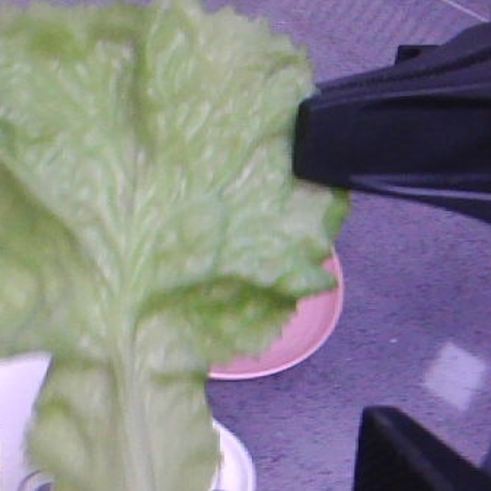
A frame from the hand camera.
EE-frame delta to the lettuce leaf (centimeters; positive means right and down and forward) ... [-0.5, -1.0, 8.5]
the pink plate ahead of fingertips along the gripper's pointing direction (centimeters) ... 38.6
the pink plate lateral displacement relative to the gripper (centimeters; count right as positive) ... 10.9
